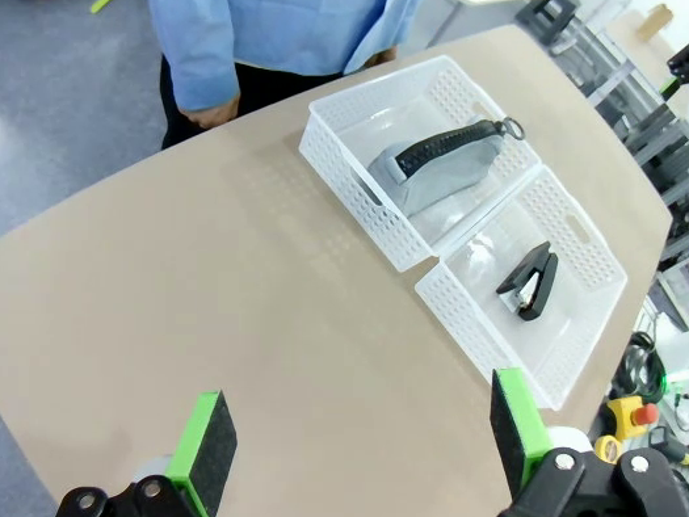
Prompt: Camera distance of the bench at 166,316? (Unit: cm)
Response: 41.6

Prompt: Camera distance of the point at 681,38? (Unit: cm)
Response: 262.2

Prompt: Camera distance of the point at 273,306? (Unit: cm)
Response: 46.7

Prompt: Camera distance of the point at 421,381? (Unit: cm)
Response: 50.0

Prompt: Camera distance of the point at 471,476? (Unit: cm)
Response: 47.5

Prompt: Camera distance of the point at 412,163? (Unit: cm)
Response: 52.0

